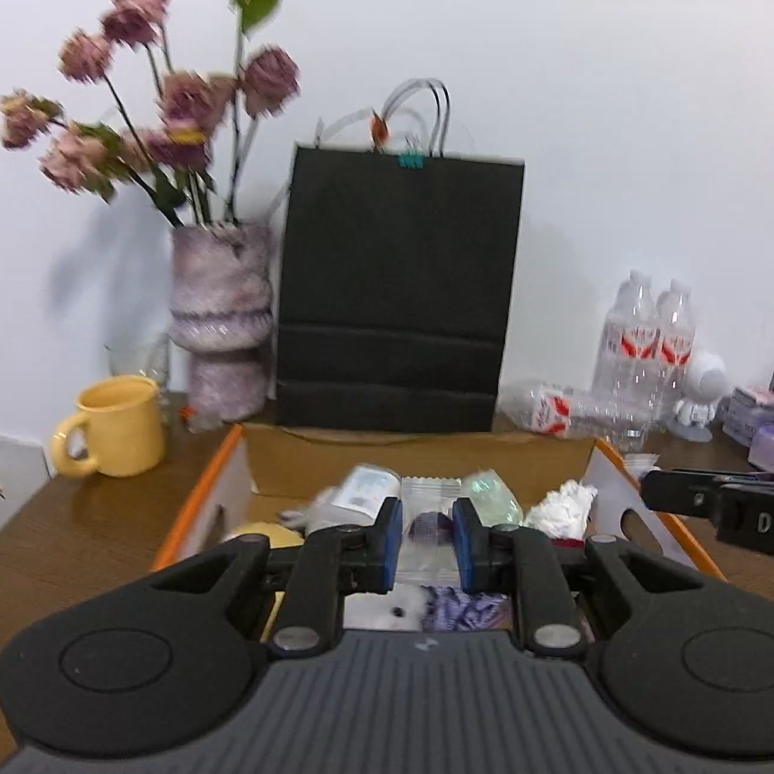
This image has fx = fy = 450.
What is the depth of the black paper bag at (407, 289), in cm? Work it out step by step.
Real size ~ 24.9 cm
Endpoints: (280, 281), (511, 296)
Size in the image = sqrt((511 - 280)**2 + (296 - 281)**2) = 231 px
Distance from the camera = focal length * real size / size in the image = 450 * 24.9 / 231 = 48.5 cm
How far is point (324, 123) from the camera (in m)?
0.485
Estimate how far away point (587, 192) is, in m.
0.531
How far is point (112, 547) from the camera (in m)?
0.282
